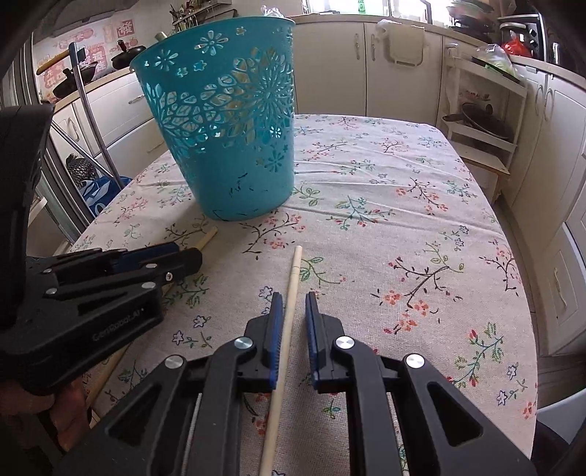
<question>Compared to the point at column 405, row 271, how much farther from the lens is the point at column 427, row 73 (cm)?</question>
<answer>53.2 centimeters</answer>
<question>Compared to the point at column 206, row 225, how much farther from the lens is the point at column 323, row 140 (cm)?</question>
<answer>10.0 centimeters</answer>
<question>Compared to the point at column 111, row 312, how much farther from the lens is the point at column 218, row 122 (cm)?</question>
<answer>5.8 centimeters</answer>
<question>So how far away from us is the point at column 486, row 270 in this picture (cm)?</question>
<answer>12.4 centimeters</answer>
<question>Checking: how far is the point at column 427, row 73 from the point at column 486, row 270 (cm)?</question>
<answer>108.5 centimeters</answer>
